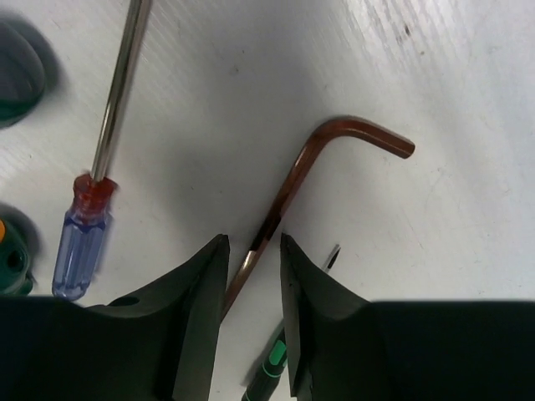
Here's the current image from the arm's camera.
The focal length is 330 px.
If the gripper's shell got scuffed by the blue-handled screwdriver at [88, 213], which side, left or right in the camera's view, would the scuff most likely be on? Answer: Left.
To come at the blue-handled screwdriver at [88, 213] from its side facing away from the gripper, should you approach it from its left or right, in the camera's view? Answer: Left.
